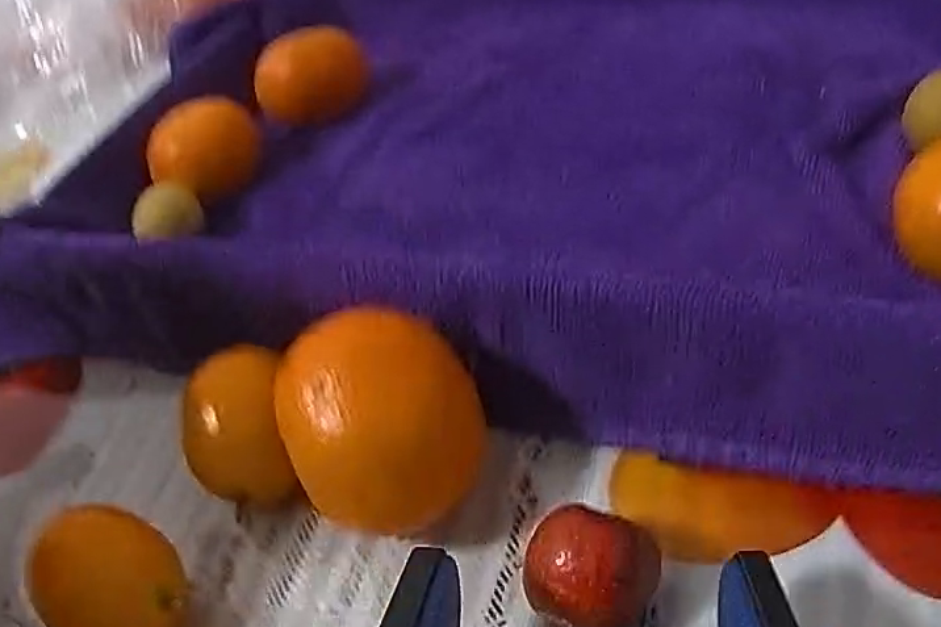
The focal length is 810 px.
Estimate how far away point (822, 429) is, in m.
0.138
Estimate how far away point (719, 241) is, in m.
0.193
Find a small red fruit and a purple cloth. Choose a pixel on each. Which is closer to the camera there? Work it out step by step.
Small red fruit: at (590, 564), depth ~ 12.5 cm
Purple cloth: at (635, 209), depth ~ 20.7 cm
Compare the depths: 12.5 < 20.7
Answer: small red fruit
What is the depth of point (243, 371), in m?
0.158
